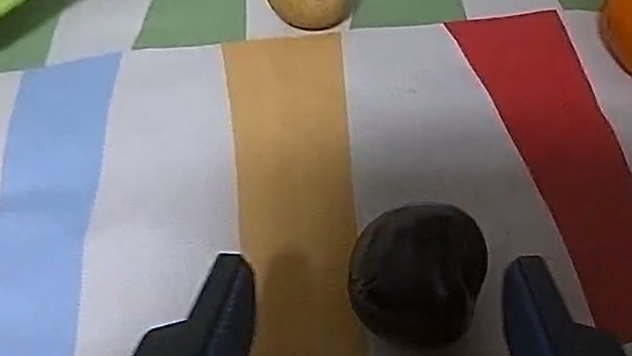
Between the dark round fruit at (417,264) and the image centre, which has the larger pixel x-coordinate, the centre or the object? The object.
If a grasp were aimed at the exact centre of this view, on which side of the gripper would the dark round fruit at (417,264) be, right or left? Right.
